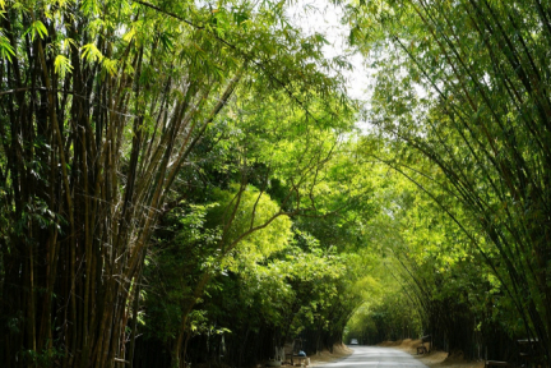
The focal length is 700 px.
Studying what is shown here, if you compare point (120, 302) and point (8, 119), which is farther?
point (120, 302)

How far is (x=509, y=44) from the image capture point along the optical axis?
325 inches

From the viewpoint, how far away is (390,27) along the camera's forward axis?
31.9ft

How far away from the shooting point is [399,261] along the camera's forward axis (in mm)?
32716

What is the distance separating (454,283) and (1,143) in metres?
15.8

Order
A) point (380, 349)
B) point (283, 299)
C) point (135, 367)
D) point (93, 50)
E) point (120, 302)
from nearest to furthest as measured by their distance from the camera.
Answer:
1. point (93, 50)
2. point (120, 302)
3. point (135, 367)
4. point (283, 299)
5. point (380, 349)

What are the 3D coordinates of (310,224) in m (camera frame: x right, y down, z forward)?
(1.21, 1.37, 23.83)

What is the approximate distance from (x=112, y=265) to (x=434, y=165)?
277 inches

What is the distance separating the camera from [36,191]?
29.2 feet

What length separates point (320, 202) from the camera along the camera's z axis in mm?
18854

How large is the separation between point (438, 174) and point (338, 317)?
118 ft

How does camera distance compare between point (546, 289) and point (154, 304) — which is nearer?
point (546, 289)

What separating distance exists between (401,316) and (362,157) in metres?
52.1

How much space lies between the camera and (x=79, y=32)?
8805mm

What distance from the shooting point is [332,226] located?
23.9 meters

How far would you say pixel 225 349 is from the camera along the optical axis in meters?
22.4

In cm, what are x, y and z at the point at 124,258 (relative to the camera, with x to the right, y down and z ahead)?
(-209, 105, 1018)

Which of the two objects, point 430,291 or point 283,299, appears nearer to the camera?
point 283,299

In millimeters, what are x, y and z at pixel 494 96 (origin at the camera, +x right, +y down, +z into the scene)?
(2776, -1114, 8668)

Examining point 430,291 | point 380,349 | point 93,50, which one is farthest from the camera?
point 380,349

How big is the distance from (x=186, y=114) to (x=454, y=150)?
5254mm

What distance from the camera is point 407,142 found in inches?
506

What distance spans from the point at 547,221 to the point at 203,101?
5.16 m
